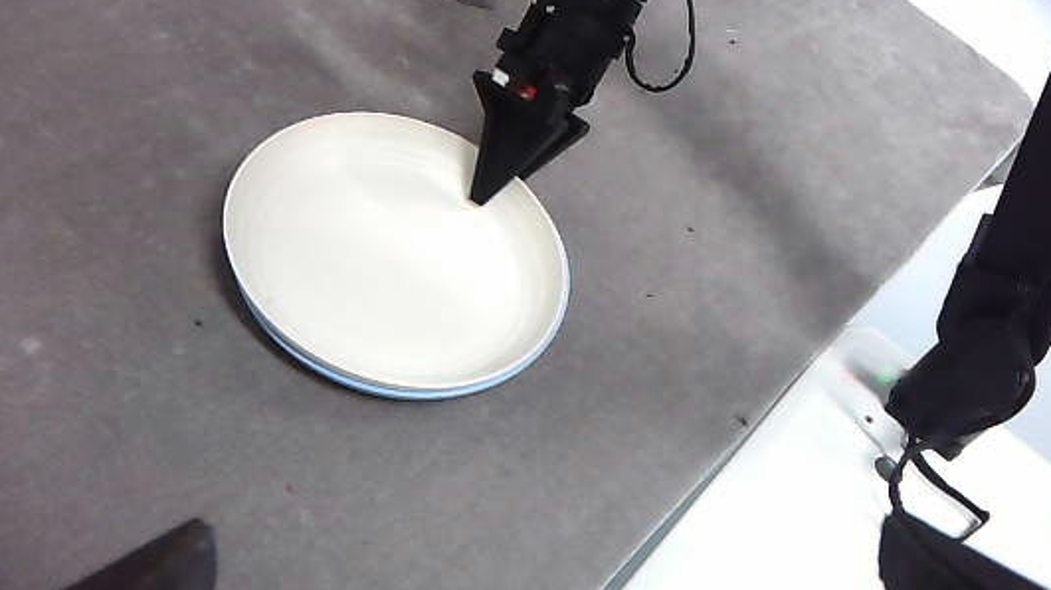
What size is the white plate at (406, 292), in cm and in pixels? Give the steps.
Actual size ≈ 20.6 cm
Edges: (229, 186), (557, 326)
Apparent size = sqrt((557 - 229)^2 + (326 - 186)^2) = 357 px
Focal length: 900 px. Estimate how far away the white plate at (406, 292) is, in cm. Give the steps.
Depth = focal length * actual size / apparent size = 900 * 20.6 / 357 = 51.9 cm
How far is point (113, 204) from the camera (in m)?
0.521
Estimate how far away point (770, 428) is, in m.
0.575
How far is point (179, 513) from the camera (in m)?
0.431
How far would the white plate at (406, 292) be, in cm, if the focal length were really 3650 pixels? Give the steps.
Depth = focal length * actual size / apparent size = 3650 * 20.6 / 357 = 210.6 cm
